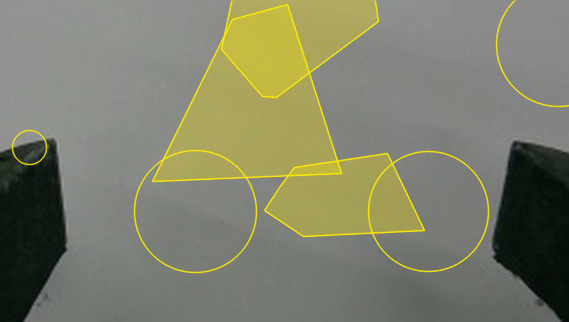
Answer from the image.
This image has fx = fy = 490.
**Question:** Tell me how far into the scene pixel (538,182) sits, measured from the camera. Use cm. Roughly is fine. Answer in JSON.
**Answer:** {"estimate_cm": 9}

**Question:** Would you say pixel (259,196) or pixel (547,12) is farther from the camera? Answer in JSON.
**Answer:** {"estimate": "pixel (547,12)"}

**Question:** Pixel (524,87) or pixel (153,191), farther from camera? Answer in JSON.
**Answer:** {"estimate": "pixel (524,87)"}

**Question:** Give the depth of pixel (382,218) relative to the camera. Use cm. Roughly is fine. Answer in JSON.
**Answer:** {"estimate_cm": 13}

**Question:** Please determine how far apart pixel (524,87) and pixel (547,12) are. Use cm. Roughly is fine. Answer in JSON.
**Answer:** {"estimate_cm": 3}

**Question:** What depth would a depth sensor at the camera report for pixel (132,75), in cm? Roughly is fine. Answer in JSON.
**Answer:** {"estimate_cm": 14}

